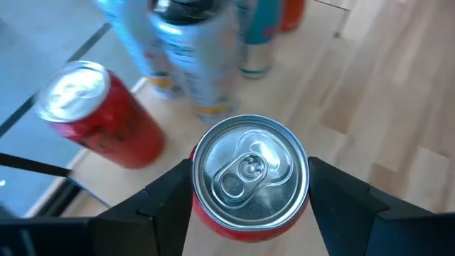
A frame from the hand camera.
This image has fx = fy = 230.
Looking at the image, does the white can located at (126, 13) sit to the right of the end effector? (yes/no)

no

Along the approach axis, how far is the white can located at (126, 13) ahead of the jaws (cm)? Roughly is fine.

10

